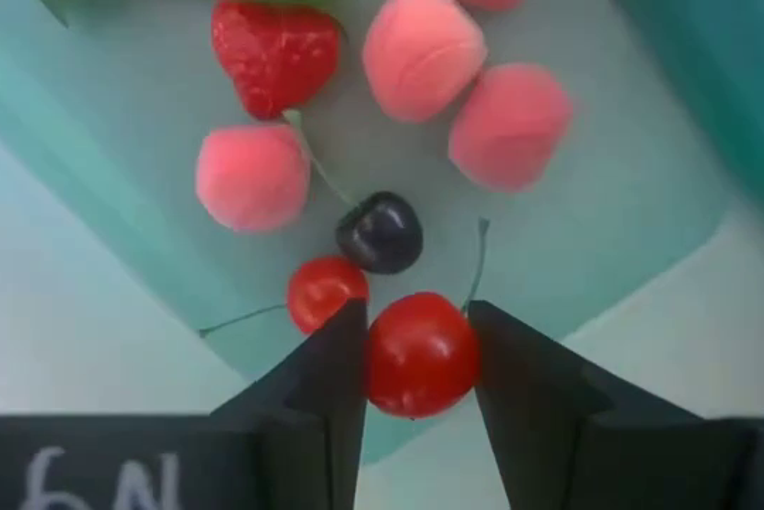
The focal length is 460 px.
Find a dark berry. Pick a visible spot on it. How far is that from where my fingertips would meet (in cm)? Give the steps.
Where the fingertips would meet: at (415, 335), depth ≈ 10.9 cm
Dark berry: at (379, 234), depth ≈ 13.4 cm
Ahead = object depth − fingertip depth = 13.4 − 10.9 = 2.5 cm
Right of the fingertips ≈ -0.8 cm
Down from the fingertips ≈ -2.5 cm
Distance = √(ahead² + right² + down²) = √(2.5² + (-0.8)² + (-2.5)²) = 3.6 cm
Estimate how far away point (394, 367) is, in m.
0.092
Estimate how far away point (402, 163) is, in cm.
14.7
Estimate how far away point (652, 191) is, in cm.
14.7
